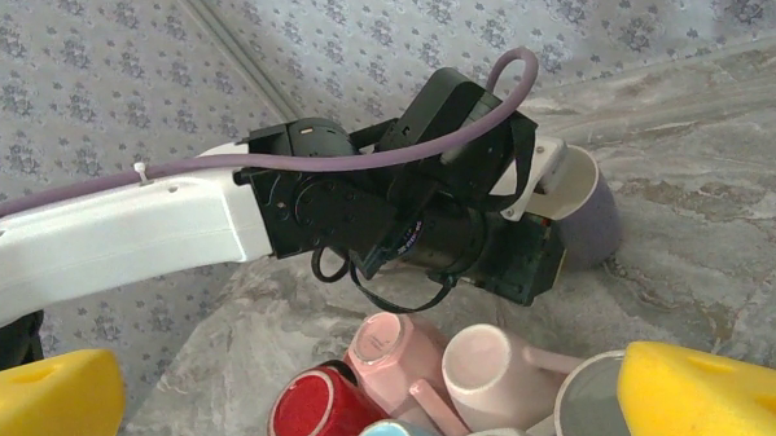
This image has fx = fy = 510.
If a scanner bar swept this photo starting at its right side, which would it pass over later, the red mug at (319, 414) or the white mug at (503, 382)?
the red mug

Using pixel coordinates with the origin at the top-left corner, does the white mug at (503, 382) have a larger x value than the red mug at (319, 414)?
yes

